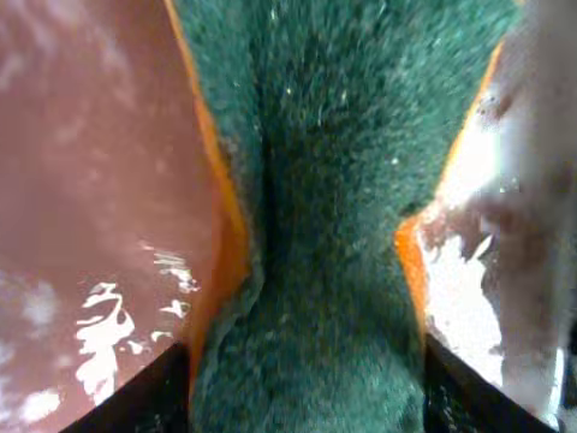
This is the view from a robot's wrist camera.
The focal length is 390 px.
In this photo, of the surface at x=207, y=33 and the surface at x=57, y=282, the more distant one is the surface at x=57, y=282.
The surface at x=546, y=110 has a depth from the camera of 0.083m.
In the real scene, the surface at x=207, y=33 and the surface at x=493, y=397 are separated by 0.080m, point to point.
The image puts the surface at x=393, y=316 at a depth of 0.080m.
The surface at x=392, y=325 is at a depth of 0.080m.
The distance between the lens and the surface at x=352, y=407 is 0.079m.
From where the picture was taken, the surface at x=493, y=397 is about 0.062m away.
